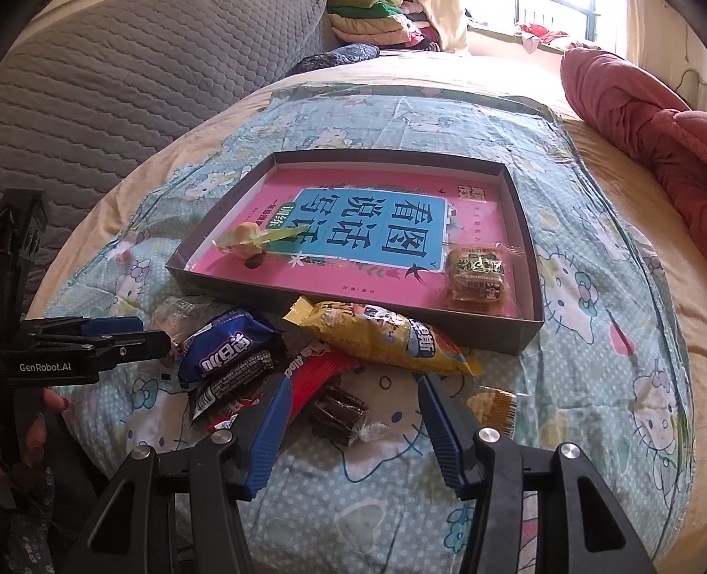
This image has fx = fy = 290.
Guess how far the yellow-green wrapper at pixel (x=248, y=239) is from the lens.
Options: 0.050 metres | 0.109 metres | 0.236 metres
0.236 metres
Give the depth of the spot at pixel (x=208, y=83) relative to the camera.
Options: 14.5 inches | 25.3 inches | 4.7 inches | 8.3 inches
25.3 inches
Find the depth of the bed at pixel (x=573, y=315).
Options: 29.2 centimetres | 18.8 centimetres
18.8 centimetres
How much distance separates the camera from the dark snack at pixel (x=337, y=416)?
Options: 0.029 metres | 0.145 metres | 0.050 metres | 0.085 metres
0.145 metres
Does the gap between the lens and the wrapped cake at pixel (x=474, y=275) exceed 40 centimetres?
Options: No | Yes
No
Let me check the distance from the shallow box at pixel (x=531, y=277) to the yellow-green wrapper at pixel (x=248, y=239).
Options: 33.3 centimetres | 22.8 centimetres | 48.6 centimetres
22.8 centimetres
